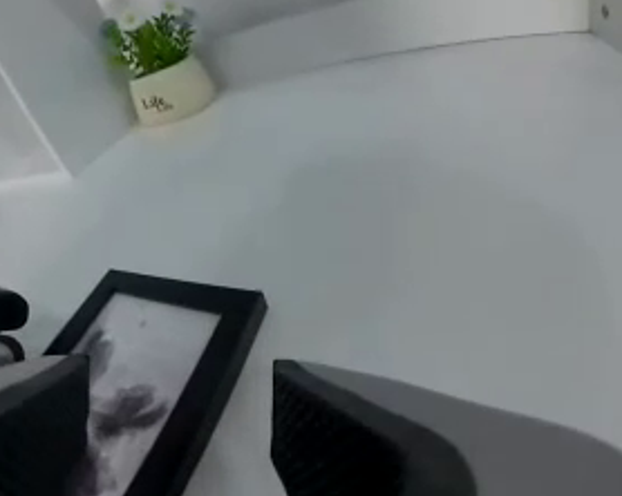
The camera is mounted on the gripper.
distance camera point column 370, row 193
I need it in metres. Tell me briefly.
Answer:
About 0.233 metres.
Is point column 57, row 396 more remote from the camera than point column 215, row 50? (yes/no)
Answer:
No.
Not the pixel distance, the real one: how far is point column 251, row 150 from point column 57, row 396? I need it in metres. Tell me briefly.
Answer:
~0.284 metres
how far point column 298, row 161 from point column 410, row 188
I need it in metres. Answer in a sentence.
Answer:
That's roughly 0.096 metres.
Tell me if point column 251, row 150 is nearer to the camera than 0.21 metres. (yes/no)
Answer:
No.
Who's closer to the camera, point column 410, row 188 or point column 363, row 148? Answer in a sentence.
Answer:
That would be point column 410, row 188.
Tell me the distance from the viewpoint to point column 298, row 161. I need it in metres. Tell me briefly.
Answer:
Roughly 0.279 metres.
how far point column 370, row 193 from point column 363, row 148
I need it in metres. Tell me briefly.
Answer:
Straight line: 0.058 metres.
